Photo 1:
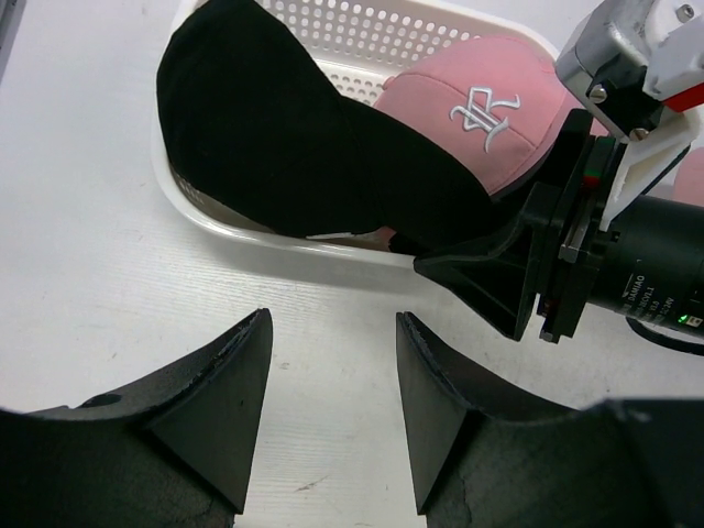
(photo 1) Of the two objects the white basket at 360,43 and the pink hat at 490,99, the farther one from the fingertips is the white basket.
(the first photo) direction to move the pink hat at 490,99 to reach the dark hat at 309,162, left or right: left
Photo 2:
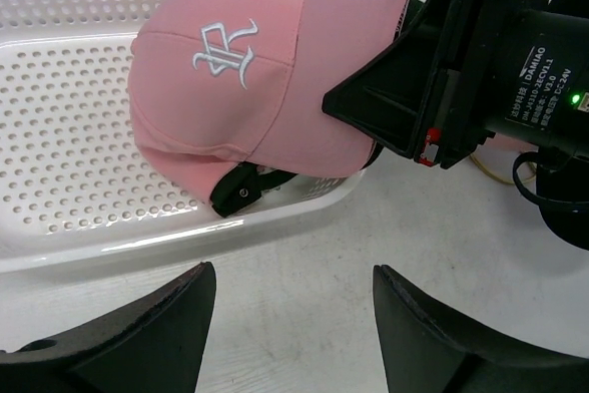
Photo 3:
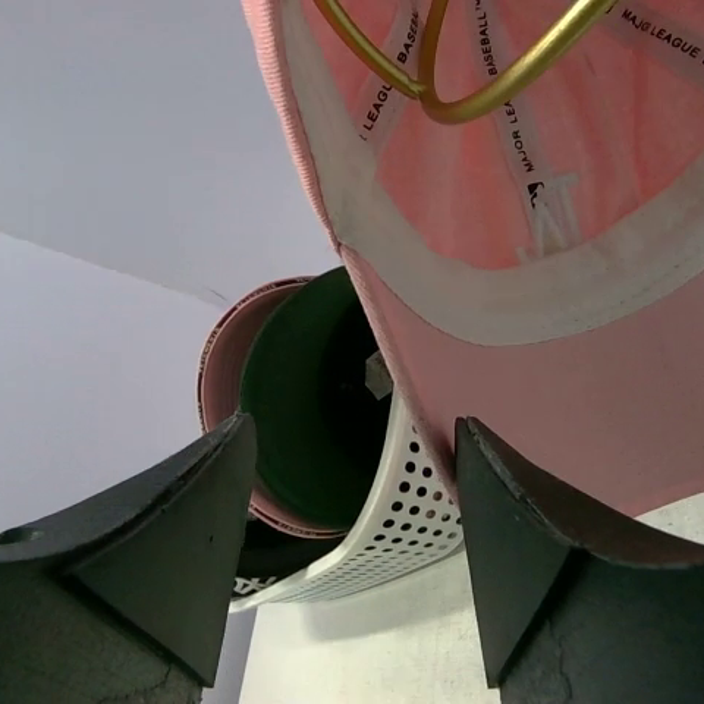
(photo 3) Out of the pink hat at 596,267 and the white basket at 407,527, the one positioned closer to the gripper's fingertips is the pink hat.
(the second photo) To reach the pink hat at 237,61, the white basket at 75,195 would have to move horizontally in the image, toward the right.
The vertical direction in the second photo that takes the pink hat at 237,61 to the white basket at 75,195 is down.
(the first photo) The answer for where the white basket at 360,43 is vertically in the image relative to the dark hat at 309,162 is up.
